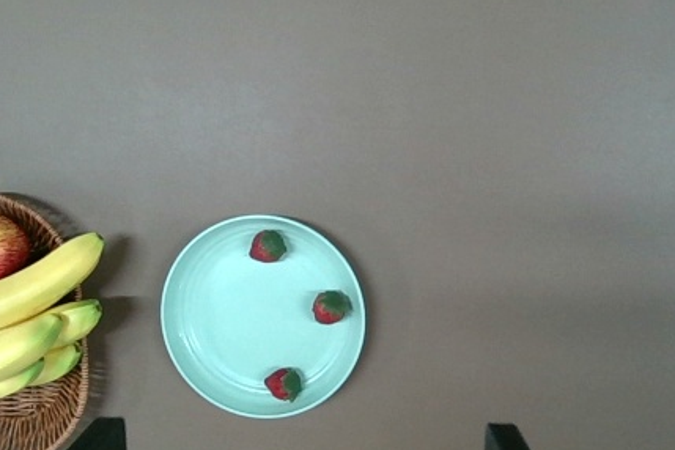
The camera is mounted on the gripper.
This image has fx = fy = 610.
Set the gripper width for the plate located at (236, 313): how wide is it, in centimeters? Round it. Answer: 20 cm
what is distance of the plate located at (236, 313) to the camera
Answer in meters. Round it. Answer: 0.61 m
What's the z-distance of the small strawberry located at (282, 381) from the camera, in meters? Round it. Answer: 0.58 m
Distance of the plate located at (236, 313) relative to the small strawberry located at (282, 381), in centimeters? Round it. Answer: 8 cm
